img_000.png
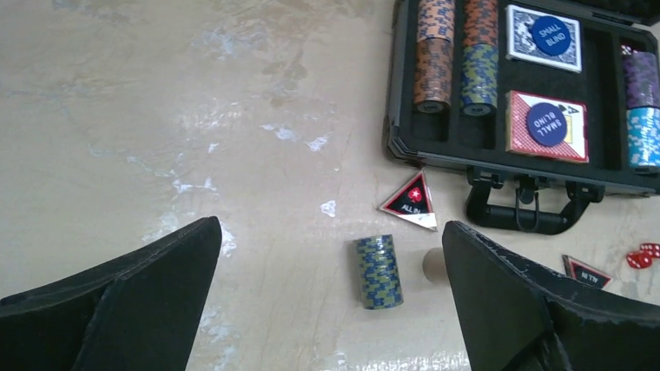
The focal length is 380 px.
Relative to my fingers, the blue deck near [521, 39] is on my right.
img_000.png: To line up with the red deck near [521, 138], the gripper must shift right.
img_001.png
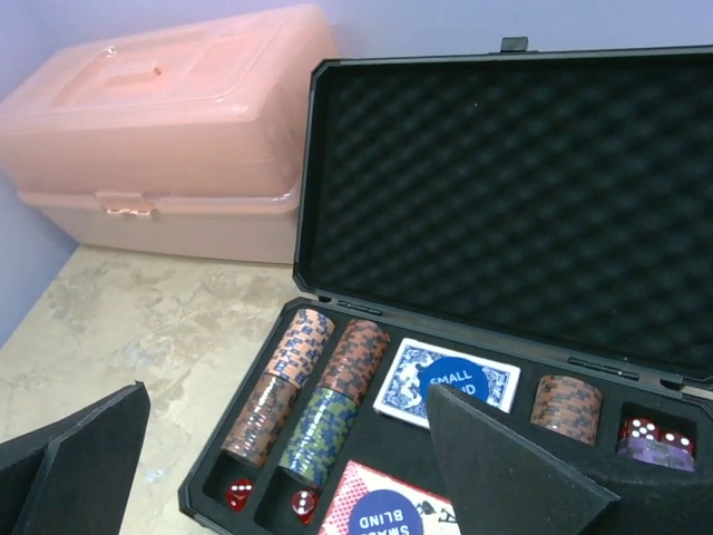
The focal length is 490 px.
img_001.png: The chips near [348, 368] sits 0.243 metres from the gripper's fingertips.
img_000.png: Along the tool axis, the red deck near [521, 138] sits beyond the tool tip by 0.195 metres.
